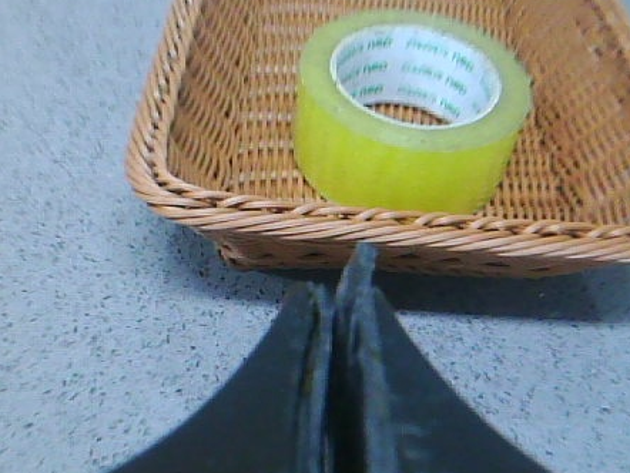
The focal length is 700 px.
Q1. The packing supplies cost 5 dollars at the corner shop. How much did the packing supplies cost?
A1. They cost 5 dollars.

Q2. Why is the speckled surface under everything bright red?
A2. It isn't red; it's grey.

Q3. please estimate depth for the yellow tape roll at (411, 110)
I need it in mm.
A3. 387 millimetres.

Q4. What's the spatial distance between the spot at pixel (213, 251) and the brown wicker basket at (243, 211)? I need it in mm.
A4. 78 millimetres.

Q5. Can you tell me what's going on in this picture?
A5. A dark gripper points toward a woven basket holding a roll of yellowish tape on a speckled surface.

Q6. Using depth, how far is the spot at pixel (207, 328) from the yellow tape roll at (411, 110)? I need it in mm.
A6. 170 millimetres.

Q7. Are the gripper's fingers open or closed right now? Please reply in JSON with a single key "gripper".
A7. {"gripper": "closed"}

